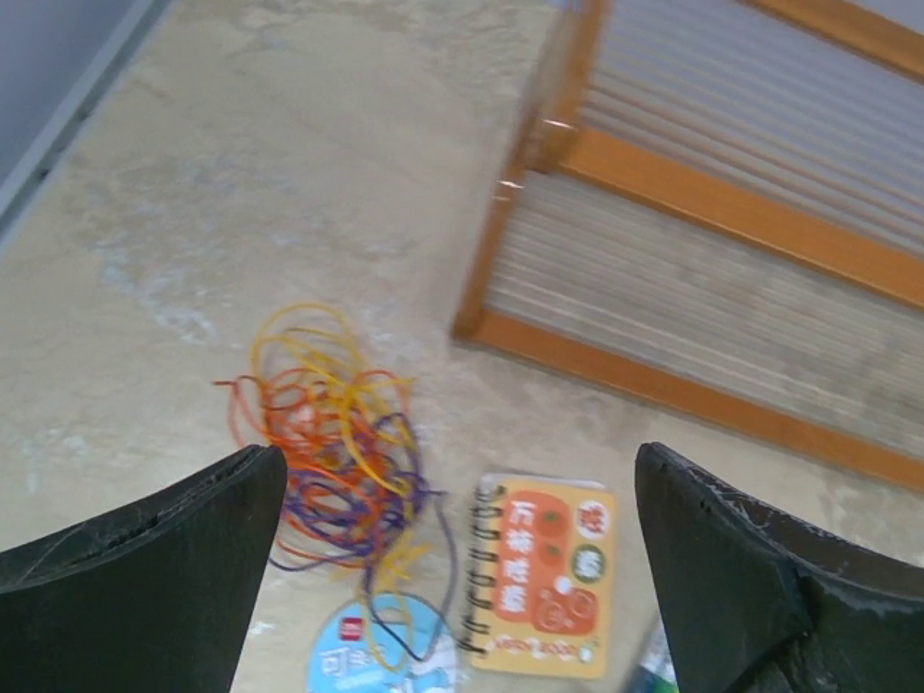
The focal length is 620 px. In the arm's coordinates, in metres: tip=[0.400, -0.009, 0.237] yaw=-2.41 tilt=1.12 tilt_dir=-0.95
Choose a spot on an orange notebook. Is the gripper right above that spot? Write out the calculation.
Orange notebook: at (542, 555)
Where the gripper would land: (392, 497)
Error right in the picture: about 0.086 m
Error up in the picture: about -0.031 m
Picture right, in the arm's axes = (cos(yaw), sin(yaw)) = (cos(-2.41), sin(-2.41)) = (-0.744, -0.668)
Picture up, in the arm's axes = (-sin(yaw), cos(yaw)) = (0.668, -0.744)
Move = error right * picture right + error up * picture up = 0.086 * (-0.744, -0.668) + (-0.031) * (0.668, -0.744) = (-0.085, -0.034) m
Target = tip + move = (0.400, -0.009) + (-0.085, -0.034) = (0.315, -0.043) m
Distance to move = sqrt((-0.085)^2 + (-0.034)^2) = 0.092 m
Lined up (within 0.02 m)? 0.092 >= 0.02, so no
